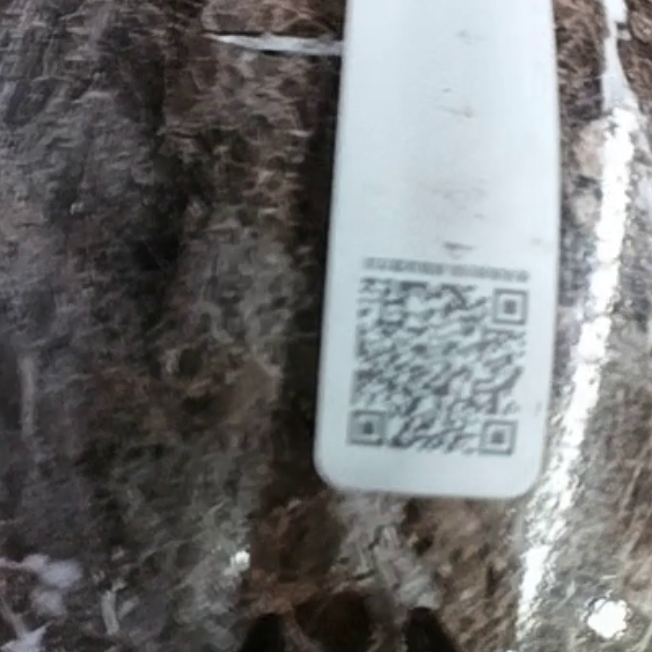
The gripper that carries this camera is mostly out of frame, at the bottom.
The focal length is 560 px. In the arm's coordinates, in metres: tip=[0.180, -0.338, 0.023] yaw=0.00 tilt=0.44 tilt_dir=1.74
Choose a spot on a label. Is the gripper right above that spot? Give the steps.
Label: pixel (444, 209)
Where the gripper would land: (352, 606)
Error right in the image ≈ 0.016 m
Error up in the image ≈ 0.073 m
Image right, in the arm's axes = (cos(yaw), sin(yaw)) = (cos(0.00), sin(0.00)) = (1.000, 0.000)
Image up, in the arm's axes = (-sin(yaw), cos(yaw)) = (0.000, 1.000)
Move = error right × image right + error up × image up = 0.016 × (1.000, 0.000) + 0.073 × (0.000, 1.000) = (0.016, 0.073) m
Goal = tip + move = (0.180, -0.338) + (0.016, 0.073) = (0.196, -0.265) m
Length of the move = √(0.016² + 0.073²) = 0.075 m
Lined up (within 0.02 m)? 0.075 ≥ 0.02, so no
